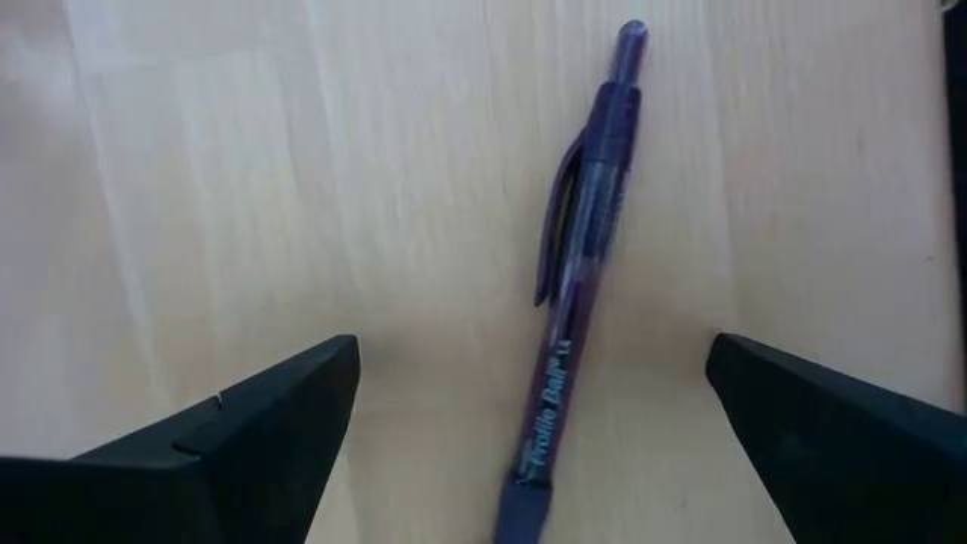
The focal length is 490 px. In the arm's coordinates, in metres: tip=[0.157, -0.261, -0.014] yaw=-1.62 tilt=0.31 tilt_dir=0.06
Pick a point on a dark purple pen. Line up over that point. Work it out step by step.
Dark purple pen: at (590, 182)
Spot straight below the gripper: (533, 361)
Offset right in the picture ≈ 0.010 m
Offset up in the picture ≈ 0.038 m
Picture right, in the arm's axes = (cos(yaw), sin(yaw)) = (cos(-1.62), sin(-1.62)) = (-0.049, -0.999)
Picture up, in the arm's axes = (-sin(yaw), cos(yaw)) = (0.999, -0.049)
Move = offset right × picture right + offset up × picture up = 0.010 × (-0.049, -0.999) + 0.038 × (0.999, -0.049) = (0.037, -0.012) m
Target = tip + move = (0.157, -0.261) + (0.037, -0.012) = (0.194, -0.273) m
Distance to move = √(0.037² + (-0.012)²) = 0.039 m
Already lined up (within 0.02 m)? 0.039 ≥ 0.02, so no
